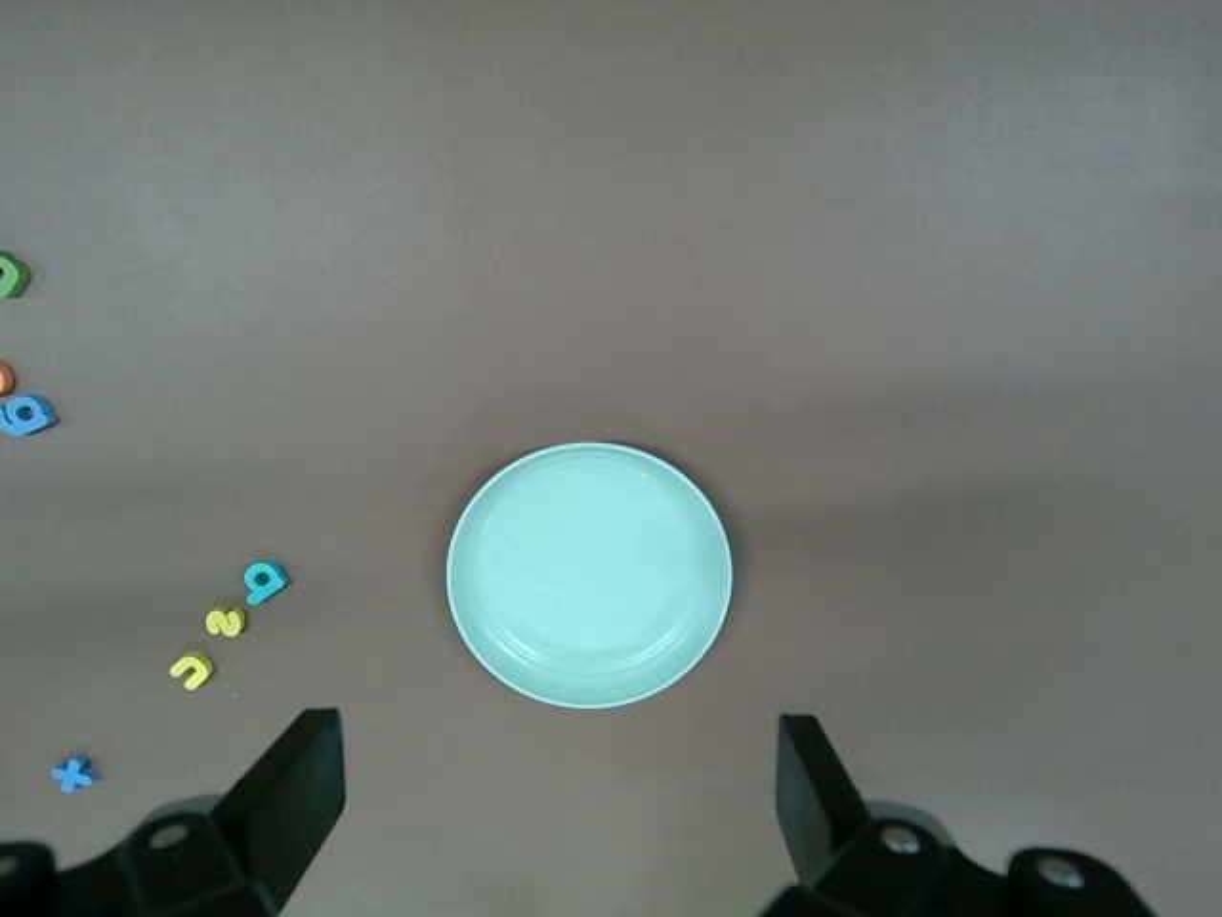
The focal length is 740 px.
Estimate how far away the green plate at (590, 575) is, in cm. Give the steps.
Real span ≈ 19.9 cm
Edges: (447, 575), (734, 575)
Span in the image = 734 - 447 = 287 px
Distance from the camera = focal length * real span / span in the image = 740 * 19.9 / 287 = 51.3 cm
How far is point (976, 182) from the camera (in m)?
0.48
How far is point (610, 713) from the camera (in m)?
0.56
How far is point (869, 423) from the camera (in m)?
0.51
